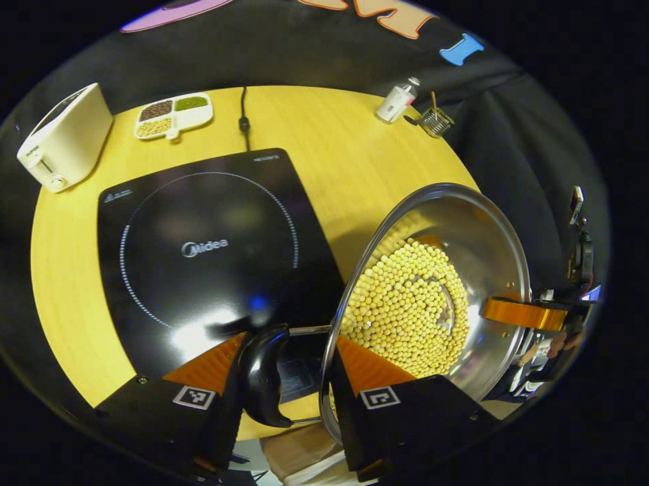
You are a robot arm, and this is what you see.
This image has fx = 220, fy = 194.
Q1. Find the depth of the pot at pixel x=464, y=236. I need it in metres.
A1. 0.206 metres

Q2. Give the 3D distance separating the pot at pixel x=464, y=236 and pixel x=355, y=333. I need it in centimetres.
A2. 16.6 centimetres

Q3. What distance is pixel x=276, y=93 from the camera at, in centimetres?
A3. 39.2 centimetres

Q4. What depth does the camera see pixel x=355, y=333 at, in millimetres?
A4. 175 millimetres

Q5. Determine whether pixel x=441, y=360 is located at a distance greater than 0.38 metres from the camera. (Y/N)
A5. N

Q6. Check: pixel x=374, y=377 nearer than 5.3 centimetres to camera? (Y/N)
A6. N

